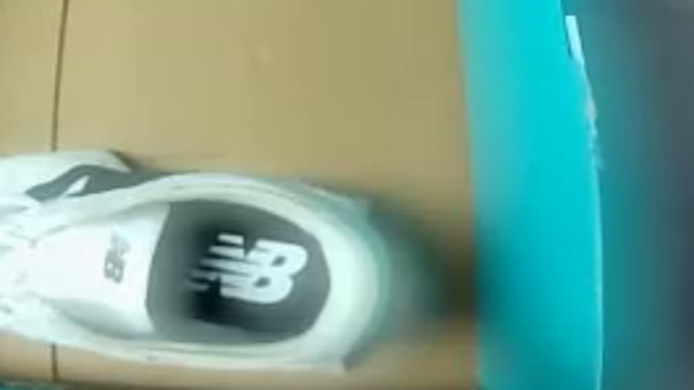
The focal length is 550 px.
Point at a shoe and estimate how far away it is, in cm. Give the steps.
Pixel: (200, 270)
Endpoints: (144, 362), (174, 174)
Size in the image = √((174 - 144)² + (362 - 174)²) = 190 px
True size ≈ 8.2 cm
Depth = focal length · true size / size in the image = 550 · 8.2 / 190 = 23.7 cm
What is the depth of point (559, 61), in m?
0.159
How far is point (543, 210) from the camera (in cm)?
18.9
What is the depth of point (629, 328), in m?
0.289
